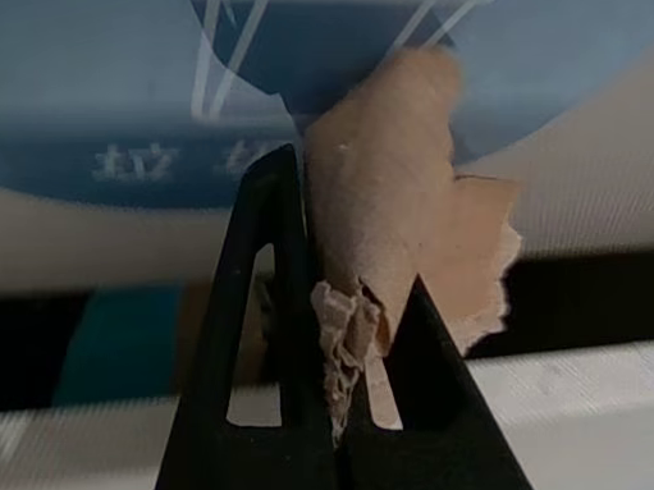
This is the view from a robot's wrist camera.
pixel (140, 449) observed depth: 18 cm
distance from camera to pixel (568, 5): 10 cm
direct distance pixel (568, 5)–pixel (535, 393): 14 cm
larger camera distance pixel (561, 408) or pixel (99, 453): pixel (561, 408)
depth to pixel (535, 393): 22 cm
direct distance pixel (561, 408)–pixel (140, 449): 11 cm
